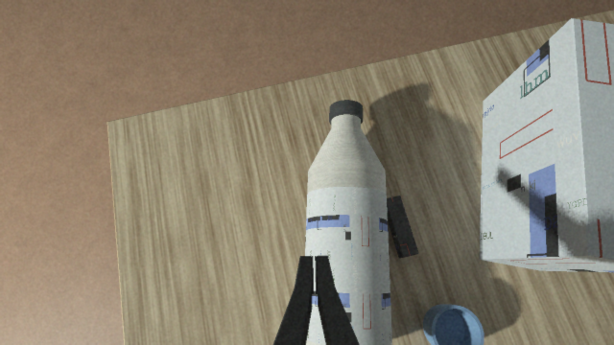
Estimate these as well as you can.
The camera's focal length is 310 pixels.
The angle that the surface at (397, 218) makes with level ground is 1°.
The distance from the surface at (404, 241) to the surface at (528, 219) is 3.5 inches.
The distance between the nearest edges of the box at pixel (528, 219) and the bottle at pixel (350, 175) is 3.5 inches.
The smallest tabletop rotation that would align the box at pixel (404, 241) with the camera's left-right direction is 77°.
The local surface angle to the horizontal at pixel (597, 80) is 0°.
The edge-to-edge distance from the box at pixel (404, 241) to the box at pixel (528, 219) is 2.2 inches.
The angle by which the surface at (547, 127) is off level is 90°.
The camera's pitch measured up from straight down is 17°.
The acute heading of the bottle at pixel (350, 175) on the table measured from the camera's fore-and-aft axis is 2°.
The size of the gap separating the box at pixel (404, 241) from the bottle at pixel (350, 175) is 0.4 inches.
